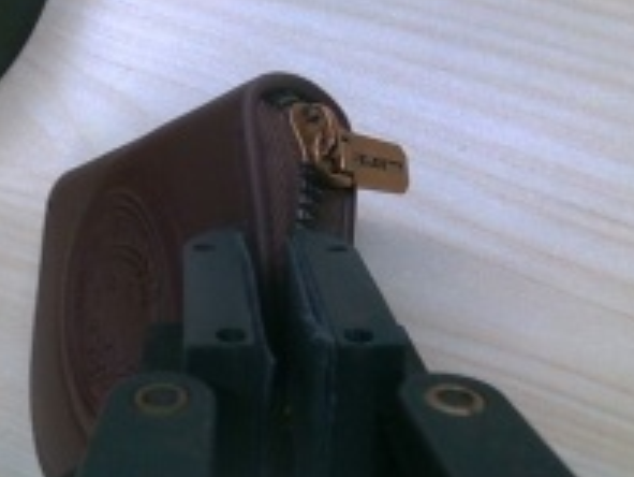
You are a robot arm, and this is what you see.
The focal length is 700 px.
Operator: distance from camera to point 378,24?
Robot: ~19.9 cm
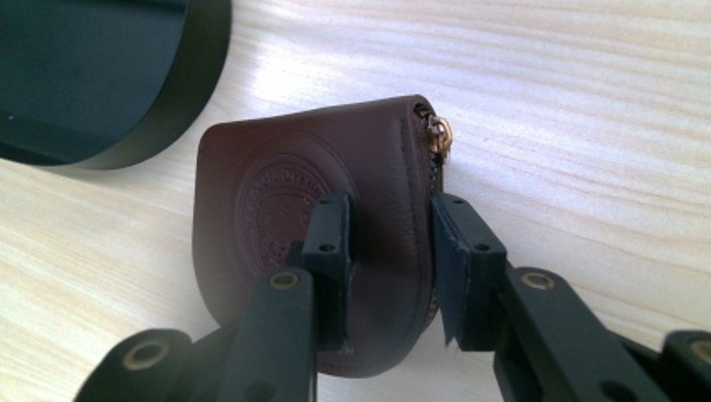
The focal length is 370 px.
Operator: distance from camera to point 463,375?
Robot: ~15.6 cm
